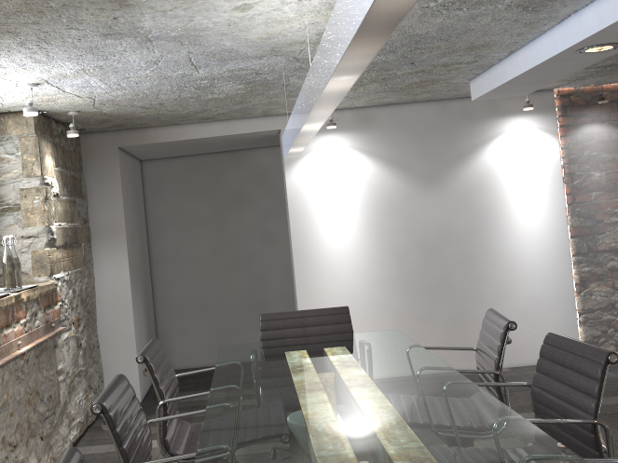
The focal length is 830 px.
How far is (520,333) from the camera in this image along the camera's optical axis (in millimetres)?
6657

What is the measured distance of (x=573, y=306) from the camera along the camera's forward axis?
6.68m

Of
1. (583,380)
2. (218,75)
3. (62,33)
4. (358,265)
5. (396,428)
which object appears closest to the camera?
(396,428)

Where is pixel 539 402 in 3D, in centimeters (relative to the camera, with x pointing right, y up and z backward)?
(79, -59, -293)

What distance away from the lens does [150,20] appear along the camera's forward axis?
3.21m

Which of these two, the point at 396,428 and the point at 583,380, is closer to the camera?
the point at 396,428

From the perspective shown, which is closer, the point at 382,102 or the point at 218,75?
the point at 218,75

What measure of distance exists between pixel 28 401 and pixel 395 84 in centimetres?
305

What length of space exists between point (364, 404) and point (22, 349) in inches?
85.1

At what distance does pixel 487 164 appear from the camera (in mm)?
6626

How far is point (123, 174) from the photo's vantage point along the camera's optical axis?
6.57m

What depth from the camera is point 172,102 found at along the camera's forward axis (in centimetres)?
531

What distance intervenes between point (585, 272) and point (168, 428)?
13.5ft

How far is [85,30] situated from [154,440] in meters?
2.93

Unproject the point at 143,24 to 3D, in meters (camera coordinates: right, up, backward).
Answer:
(-0.66, 0.83, -3.25)

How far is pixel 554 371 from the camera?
2837 mm

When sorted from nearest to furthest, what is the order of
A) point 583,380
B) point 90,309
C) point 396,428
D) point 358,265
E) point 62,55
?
point 396,428, point 583,380, point 62,55, point 90,309, point 358,265

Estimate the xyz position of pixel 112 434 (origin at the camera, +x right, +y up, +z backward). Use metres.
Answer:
(-0.57, -0.59, -2.40)

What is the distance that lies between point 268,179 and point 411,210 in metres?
1.77

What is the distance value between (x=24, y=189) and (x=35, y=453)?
163 centimetres

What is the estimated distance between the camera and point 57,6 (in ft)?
9.39

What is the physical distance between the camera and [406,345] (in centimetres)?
375

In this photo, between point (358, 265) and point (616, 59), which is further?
point (358, 265)
